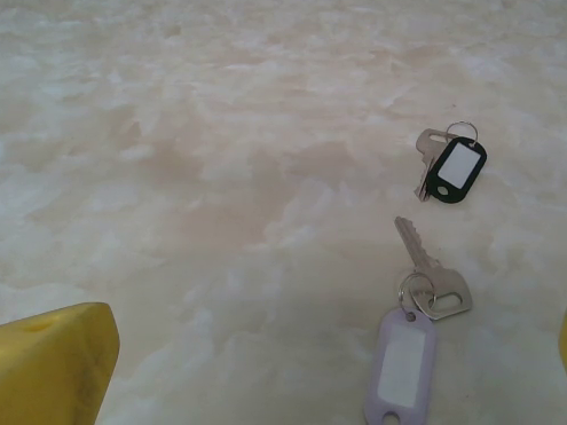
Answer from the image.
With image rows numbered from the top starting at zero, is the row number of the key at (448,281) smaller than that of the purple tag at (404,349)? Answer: Yes.
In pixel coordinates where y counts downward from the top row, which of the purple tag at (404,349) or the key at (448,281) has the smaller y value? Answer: The key.
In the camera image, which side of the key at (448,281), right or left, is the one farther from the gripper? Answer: Right.
